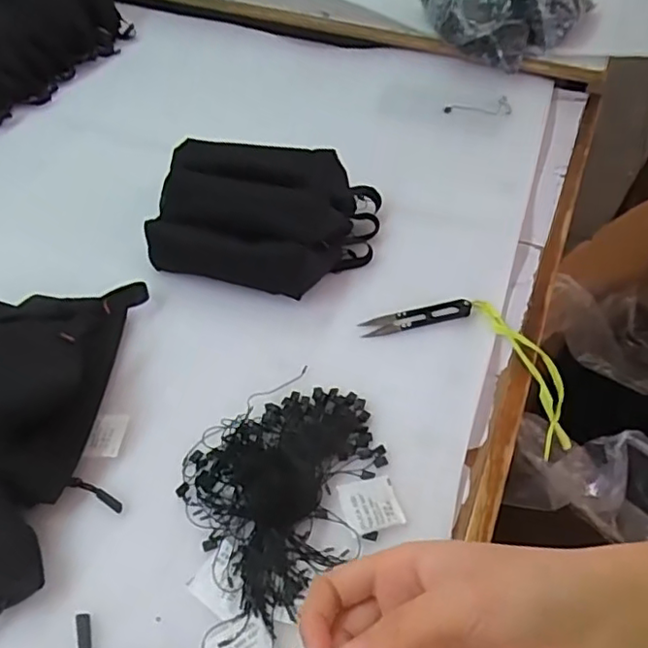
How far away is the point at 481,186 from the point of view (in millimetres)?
770

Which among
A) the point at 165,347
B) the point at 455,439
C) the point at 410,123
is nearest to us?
the point at 455,439

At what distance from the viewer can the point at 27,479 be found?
43.4 centimetres

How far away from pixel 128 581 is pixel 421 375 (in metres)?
0.28

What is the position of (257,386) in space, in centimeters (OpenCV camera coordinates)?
(-5.6, 5.3, 51.7)

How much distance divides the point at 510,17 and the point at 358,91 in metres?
0.22

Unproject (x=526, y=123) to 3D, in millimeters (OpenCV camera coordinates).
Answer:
(259, -256, 785)

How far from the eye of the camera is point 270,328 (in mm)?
554

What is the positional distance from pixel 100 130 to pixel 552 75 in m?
0.62

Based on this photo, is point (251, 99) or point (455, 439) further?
point (251, 99)

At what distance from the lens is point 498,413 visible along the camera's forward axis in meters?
0.51

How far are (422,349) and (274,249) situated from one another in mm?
164

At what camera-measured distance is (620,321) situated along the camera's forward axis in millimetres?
1035

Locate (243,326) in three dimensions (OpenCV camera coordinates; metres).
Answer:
(-0.073, 0.002, 0.554)

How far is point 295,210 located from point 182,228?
0.11 meters

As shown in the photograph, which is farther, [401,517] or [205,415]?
[205,415]

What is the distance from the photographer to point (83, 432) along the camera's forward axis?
46.4 centimetres

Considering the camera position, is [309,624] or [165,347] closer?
[309,624]

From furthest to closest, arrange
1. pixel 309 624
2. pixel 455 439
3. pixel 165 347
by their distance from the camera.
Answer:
pixel 165 347
pixel 455 439
pixel 309 624

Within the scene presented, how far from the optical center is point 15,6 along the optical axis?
0.82 meters

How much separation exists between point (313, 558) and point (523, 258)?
38.3cm

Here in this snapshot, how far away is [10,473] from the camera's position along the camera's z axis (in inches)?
16.93

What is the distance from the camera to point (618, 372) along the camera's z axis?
96.0cm
